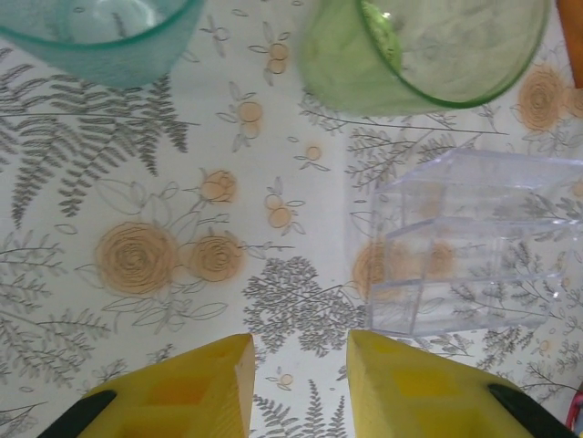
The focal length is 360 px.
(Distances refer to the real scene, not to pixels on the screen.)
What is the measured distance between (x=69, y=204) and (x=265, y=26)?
13.7cm

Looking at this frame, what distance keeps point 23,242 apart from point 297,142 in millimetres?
148

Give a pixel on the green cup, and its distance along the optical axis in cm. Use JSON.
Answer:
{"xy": [428, 46], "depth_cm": 22.2}

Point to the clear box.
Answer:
[474,247]

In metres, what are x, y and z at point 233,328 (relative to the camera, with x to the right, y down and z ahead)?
(-0.036, 0.063, 0.207)

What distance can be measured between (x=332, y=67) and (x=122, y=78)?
0.09 metres

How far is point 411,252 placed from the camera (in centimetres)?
23.7

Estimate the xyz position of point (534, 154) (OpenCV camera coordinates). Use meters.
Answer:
(0.177, -0.048, 0.260)

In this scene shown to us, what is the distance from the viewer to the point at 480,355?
268mm

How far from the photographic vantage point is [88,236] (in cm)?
17.8

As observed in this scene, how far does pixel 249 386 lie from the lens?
8.6cm

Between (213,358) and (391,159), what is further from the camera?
(391,159)

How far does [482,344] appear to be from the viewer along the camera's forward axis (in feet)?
0.88

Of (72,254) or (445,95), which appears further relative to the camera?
(72,254)

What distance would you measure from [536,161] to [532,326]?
0.13m

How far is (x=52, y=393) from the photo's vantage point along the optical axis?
0.597 ft

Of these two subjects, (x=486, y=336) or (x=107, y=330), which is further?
(x=486, y=336)

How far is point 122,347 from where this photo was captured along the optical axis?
0.19 meters

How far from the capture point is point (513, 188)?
25.7 centimetres
